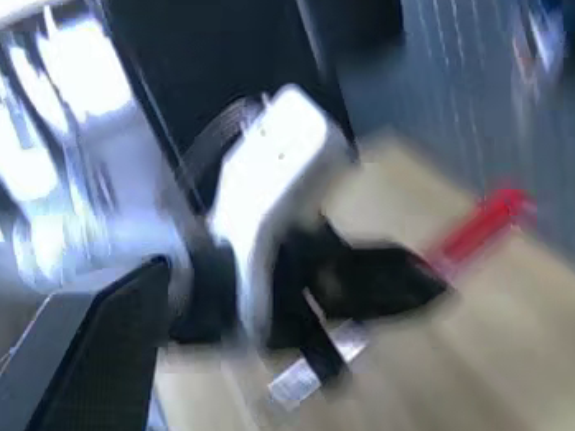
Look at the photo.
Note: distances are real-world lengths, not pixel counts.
Operator: Measure pixel (x=262, y=425) to pixel (x=22, y=346), straight line. Tell me briefly.
Robot: I'd say 32.1 cm.
Operator: Can you estimate how far the table at (x=526, y=430) is from pixel (x=463, y=407)? Tell me briefly.
Robot: Approximately 3.5 cm.
Operator: From the camera's point of view, is pixel (x=262, y=425) or the table at (x=526, y=430) farther away? Tell me briefly.
Robot: I'd go with pixel (x=262, y=425).
Operator: Relative to the camera, is pixel (x=22, y=346) farther off than pixel (x=524, y=135)? Answer yes or no.
Robot: no
Operator: Give me the range from the camera to pixel (x=112, y=247). Tell me briefly.
Robot: It's about 30.0 cm away.
Operator: Estimate depth: pixel (x=432, y=305). Tell me briefly.
Robot: Roughly 32.5 cm from the viewpoint.
Operator: How much distance separates the camera from pixel (x=463, y=407)? Tell me briefly.
Robot: Maybe 34.6 cm.
Operator: distance from pixel (x=524, y=135) to pixel (x=432, y=305)? Tell me briefly.
Robot: Around 15.8 cm, point to point.
